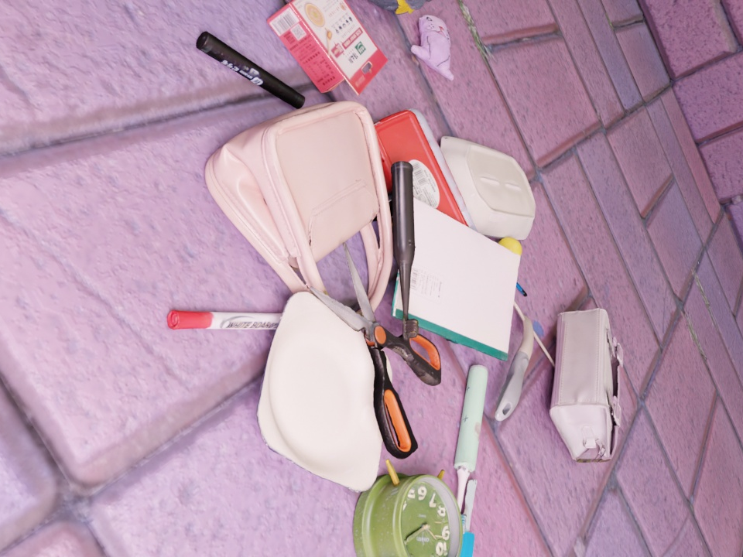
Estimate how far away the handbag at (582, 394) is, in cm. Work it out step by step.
Edge pixels: (588, 309), (584, 462)
Physical size across the view ≈ 23.7 cm
Apparent size = √((588 − 584)² + (462 − 309)²) = 153 px
Focal length ≈ 710 px
Depth = focal length × physical size / apparent size = 710 × 23.7 / 153 = 110.0 cm
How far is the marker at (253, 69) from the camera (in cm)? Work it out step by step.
Edge pixels: (198, 37), (304, 104)
Physical size across the view ≈ 13.3 cm
Apparent size = √((304 − 198)² + (104 − 37)²) = 125 px
Depth = focal length × physical size / apparent size = 710 × 13.3 / 125 = 75.5 cm
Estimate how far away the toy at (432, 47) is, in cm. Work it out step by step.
Edge pixels: (432, 15), (439, 73)
Physical size across the view ≈ 9.1 cm
Apparent size = √((439 − 432)² + (73 − 15)²) = 58 px
Depth = focal length × physical size / apparent size = 710 × 9.1 / 58 = 111.4 cm
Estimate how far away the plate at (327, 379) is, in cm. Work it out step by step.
Edge pixels: (317, 298), (318, 476)
Physical size across the view ≈ 17.2 cm
Apparent size = √((318 − 317)² + (476 − 298)²) = 178 px
Depth = focal length × physical size / apparent size = 710 × 17.2 / 178 = 68.6 cm
